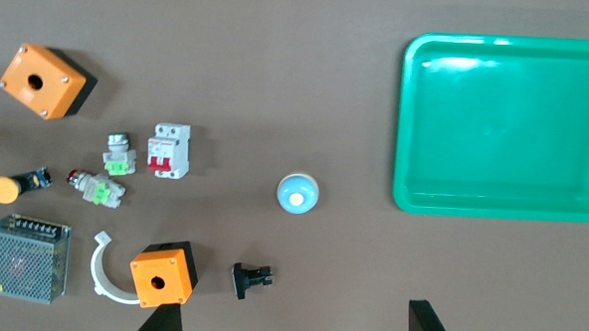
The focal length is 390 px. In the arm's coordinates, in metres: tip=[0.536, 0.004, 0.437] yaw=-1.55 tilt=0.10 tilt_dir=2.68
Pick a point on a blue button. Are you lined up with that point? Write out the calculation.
Blue button: pixel (296, 192)
Where the gripper would land: (323, 149)
Offset right in the picture ≈ -0.039 m
Offset up in the picture ≈ -0.058 m
Picture right, in the arm's axes = (cos(yaw), sin(yaw)) = (cos(-1.55), sin(-1.55)) = (0.021, -1.000)
Picture up, in the arm's axes = (-sin(yaw), cos(yaw)) = (1.000, 0.021)
Move = offset right · picture right + offset up · picture up = -0.039 · (0.021, -1.000) + (-0.058) · (1.000, 0.021) = (-0.059, 0.038) m
New position = tip + move = (0.536, 0.004) + (-0.059, 0.038) = (0.477, 0.042) m
Distance to move = √((-0.059)² + 0.038²) = 0.070 m
Lined up (within 0.02 m)? 0.070 ≥ 0.02, so no
